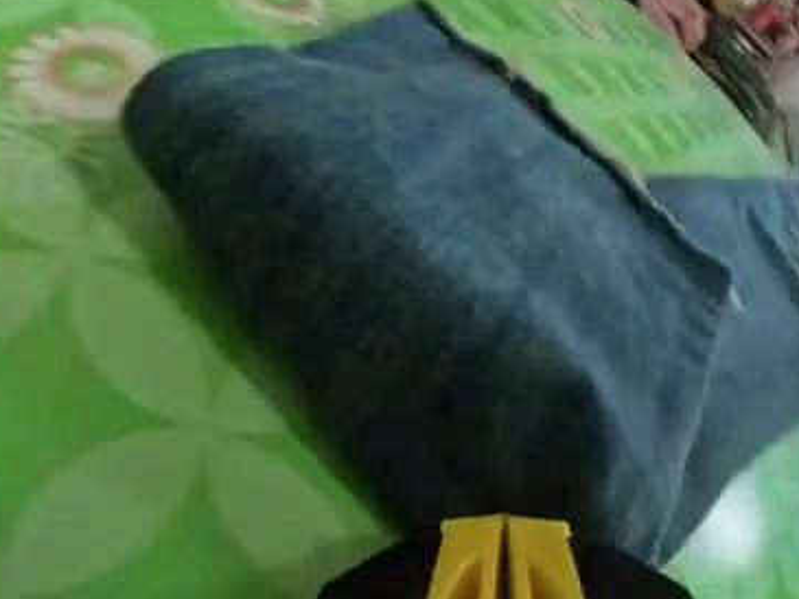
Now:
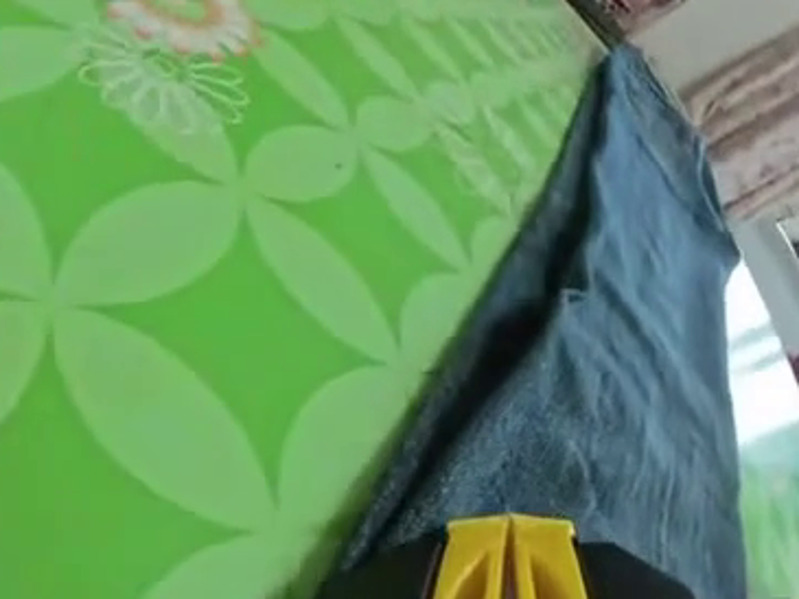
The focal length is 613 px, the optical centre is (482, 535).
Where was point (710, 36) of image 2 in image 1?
out of view
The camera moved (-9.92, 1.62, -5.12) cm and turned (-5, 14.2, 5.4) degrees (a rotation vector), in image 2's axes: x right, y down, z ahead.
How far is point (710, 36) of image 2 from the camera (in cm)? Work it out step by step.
Same point in image 1: out of view, so can't triangulate
Depth ≈ 165.5 cm
